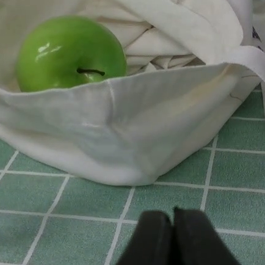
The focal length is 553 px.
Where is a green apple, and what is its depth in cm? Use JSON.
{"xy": [71, 53], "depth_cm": 39.0}
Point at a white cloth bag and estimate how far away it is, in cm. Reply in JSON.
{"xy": [118, 128], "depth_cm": 31.3}
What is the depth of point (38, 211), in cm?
36.7
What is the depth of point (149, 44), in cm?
47.9
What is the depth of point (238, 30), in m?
0.40
